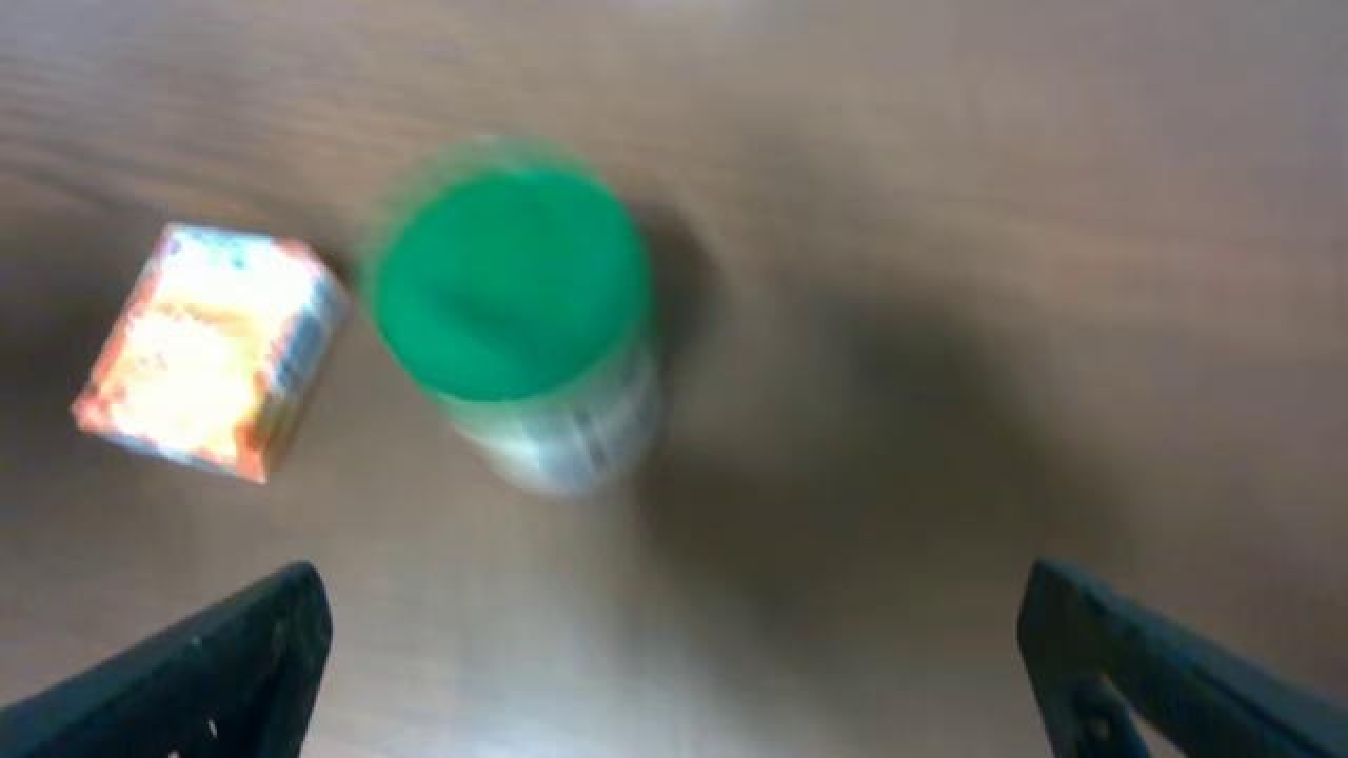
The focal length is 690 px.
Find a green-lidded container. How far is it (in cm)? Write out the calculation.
Position in the image: (508, 274)
Edges: (437, 395), (633, 226)
Size in the image = sqrt((633 - 437)^2 + (395 - 226)^2) = 259 px
True size: about 6.1 cm
Distance = focal length * true size / size in the image = 690 * 6.1 / 259 = 16.3 cm
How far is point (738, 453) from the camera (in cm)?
22.7
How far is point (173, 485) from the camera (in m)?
0.23
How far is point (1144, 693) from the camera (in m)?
0.07
